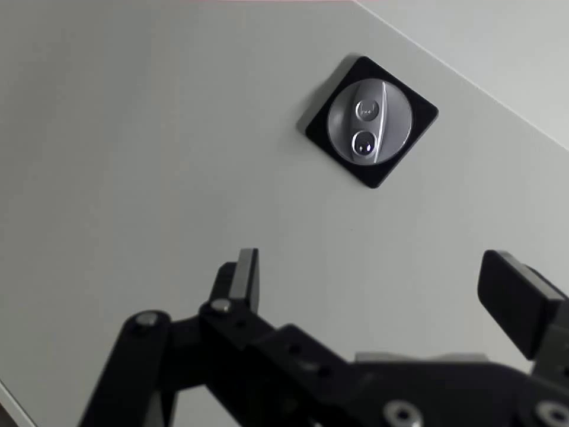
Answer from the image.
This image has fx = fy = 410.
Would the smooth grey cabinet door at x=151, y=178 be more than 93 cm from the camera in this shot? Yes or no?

No.

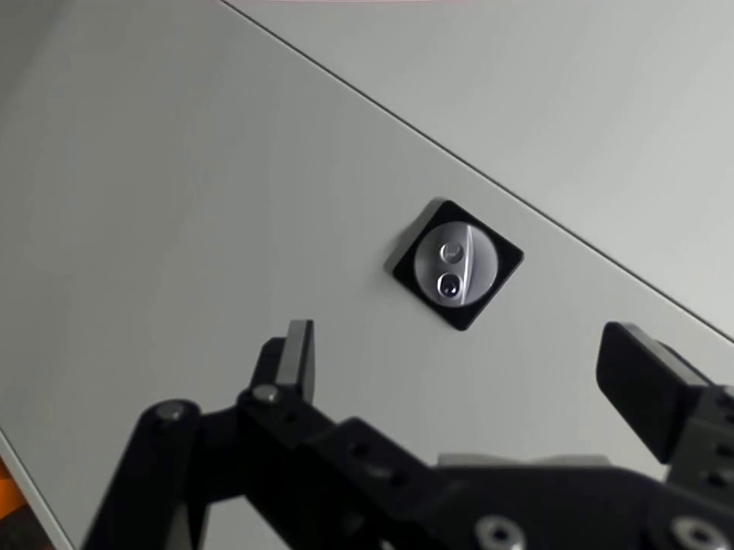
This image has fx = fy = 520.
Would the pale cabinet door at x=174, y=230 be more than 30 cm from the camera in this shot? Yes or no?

Yes.

